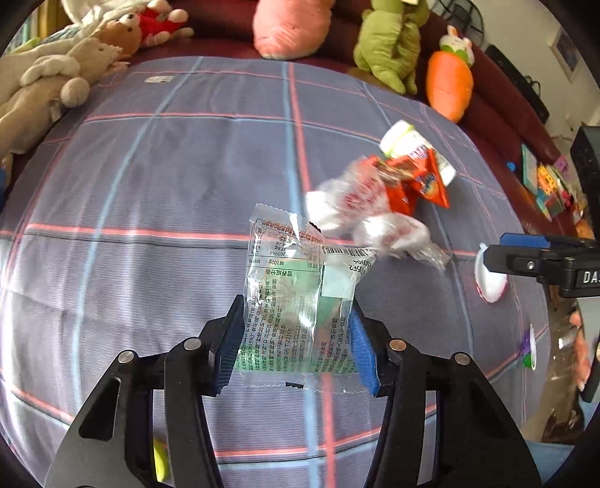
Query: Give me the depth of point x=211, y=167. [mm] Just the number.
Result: 191
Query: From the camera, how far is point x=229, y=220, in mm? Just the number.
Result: 171
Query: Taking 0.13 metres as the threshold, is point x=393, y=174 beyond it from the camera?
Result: Yep.
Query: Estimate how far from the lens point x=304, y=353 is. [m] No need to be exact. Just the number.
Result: 0.10
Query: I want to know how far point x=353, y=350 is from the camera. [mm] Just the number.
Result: 96
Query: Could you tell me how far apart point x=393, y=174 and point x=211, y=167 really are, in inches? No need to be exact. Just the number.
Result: 7
